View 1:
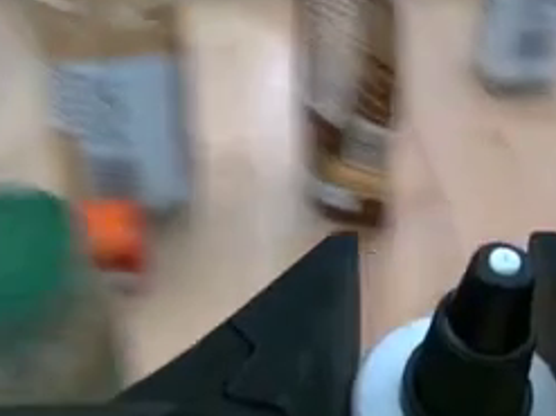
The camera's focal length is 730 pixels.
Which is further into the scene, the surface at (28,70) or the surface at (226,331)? the surface at (28,70)
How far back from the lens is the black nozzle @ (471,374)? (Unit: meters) 0.075 metres
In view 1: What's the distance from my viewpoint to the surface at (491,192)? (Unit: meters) 0.353 metres
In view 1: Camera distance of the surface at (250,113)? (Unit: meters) 0.413 metres
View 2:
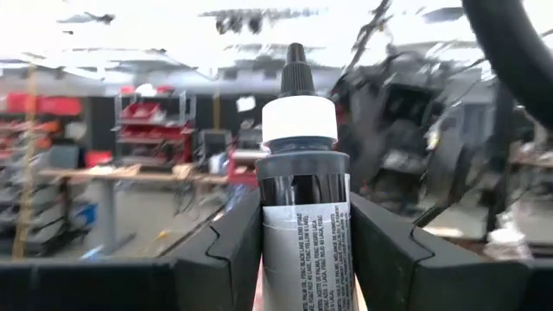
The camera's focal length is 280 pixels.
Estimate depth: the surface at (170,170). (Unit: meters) 2.180 metres
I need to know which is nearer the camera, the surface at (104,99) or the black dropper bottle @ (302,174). the black dropper bottle @ (302,174)
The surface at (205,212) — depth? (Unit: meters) 3.153 metres
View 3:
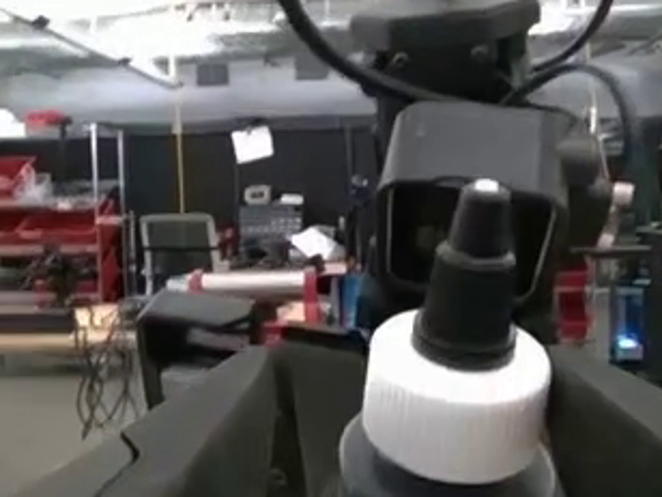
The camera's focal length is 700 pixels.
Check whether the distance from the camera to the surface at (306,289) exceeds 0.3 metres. yep
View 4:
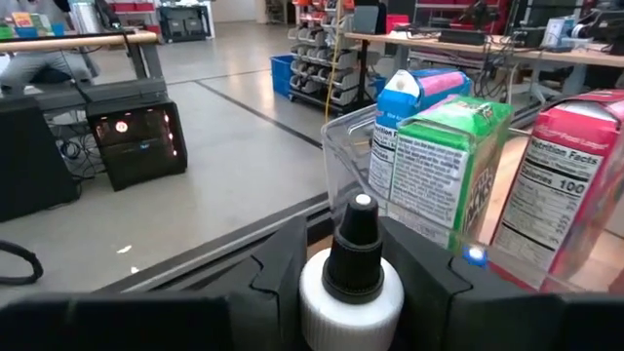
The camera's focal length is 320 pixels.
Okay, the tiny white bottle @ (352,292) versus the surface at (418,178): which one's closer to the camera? the tiny white bottle @ (352,292)
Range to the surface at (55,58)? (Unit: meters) 2.227 metres
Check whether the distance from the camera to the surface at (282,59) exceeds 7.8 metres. nope
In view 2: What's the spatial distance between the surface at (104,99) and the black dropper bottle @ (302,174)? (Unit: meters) 5.399 metres
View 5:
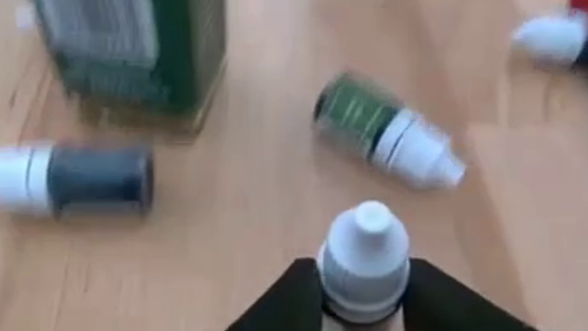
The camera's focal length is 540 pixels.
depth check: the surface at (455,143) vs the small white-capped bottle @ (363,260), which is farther the surface at (455,143)
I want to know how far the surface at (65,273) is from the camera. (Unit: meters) 0.139 metres
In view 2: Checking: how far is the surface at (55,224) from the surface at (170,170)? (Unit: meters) 1.297 metres
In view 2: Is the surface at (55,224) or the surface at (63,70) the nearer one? the surface at (55,224)
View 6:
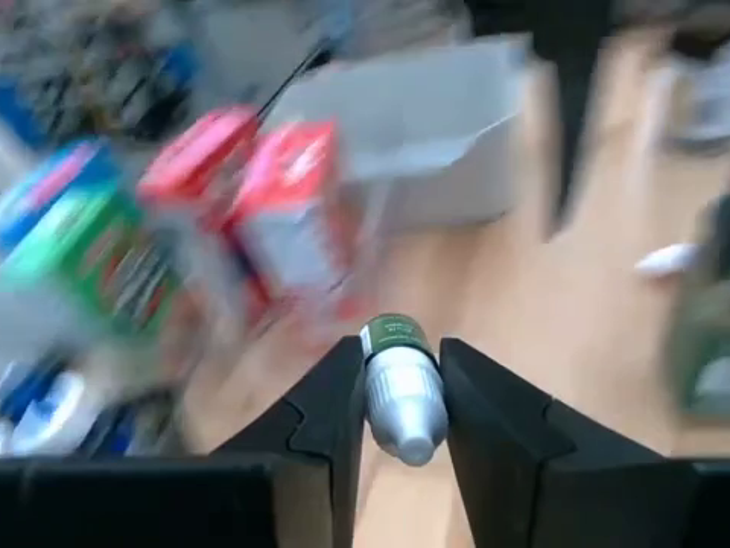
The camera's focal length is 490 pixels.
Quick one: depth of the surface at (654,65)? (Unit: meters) 0.465 metres
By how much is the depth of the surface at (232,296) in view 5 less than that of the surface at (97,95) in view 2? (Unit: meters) 4.417 metres
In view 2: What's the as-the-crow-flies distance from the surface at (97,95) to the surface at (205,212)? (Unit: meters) 3.052 metres
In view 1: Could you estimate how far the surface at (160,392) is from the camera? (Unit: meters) 0.065 metres
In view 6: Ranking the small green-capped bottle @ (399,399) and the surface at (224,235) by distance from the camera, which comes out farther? the surface at (224,235)
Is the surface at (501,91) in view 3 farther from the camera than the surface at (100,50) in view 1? nope
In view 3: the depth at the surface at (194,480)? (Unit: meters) 0.070 metres
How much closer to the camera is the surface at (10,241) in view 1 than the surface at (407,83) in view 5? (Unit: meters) 0.027 metres
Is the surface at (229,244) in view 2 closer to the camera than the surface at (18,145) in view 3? yep
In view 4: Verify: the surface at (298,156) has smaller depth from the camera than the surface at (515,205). nope
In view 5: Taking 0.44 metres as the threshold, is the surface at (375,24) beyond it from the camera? nope
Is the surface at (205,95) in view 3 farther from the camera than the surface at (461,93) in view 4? yep
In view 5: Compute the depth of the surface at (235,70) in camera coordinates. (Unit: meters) 0.194 metres
